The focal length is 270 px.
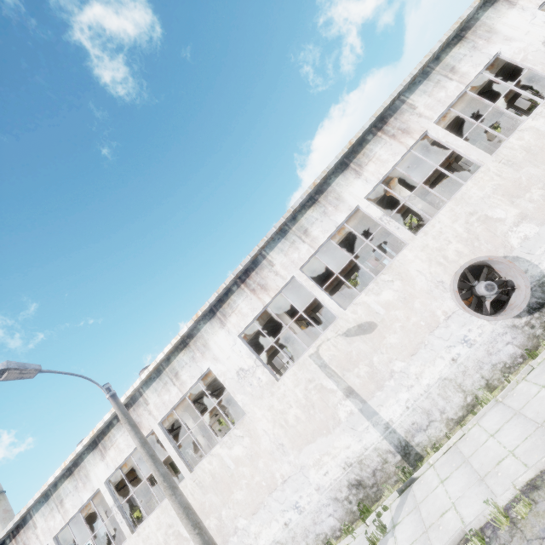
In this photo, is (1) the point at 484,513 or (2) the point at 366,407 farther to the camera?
(2) the point at 366,407

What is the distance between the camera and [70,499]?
13539 millimetres

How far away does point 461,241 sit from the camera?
1034 cm

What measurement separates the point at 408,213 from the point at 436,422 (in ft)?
76.8

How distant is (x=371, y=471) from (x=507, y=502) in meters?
4.91

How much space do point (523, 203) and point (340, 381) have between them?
31.1 feet

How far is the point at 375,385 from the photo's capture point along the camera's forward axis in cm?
1044

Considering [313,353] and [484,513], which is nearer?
[484,513]

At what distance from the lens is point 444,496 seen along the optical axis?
7.56 meters

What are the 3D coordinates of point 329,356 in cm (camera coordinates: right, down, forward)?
(230, 341, 1107)

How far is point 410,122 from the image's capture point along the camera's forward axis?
37.9 ft

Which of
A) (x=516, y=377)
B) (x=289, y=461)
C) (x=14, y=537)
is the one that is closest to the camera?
(x=516, y=377)

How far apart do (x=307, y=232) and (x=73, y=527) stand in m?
22.4

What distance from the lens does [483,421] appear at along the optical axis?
28.0ft

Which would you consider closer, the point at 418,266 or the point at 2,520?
the point at 418,266

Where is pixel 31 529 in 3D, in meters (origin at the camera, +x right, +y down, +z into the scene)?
(-12.34, 13.12, 13.93)

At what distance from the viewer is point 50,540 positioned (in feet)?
44.3

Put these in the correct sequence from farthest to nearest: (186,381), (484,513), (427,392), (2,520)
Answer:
(2,520), (186,381), (427,392), (484,513)

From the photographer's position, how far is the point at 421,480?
881cm

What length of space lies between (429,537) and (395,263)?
8.17m

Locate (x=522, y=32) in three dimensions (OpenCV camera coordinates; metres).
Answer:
(9.92, -9.51, 10.81)

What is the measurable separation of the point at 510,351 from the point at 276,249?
9.36 meters

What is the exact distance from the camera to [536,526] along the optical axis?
17.0 ft
